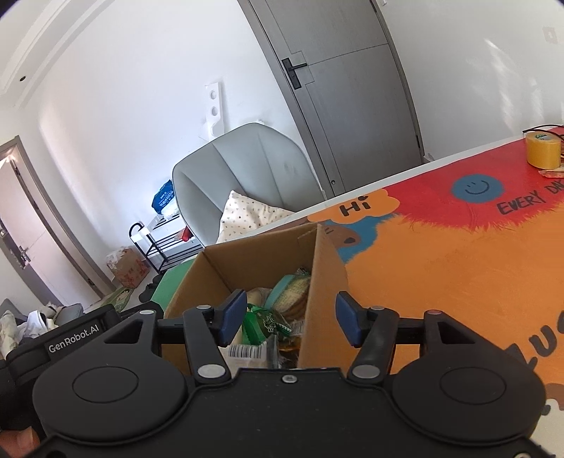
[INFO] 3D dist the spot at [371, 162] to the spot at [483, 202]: 167.9 cm
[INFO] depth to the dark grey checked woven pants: Not found
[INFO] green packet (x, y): [264, 324]
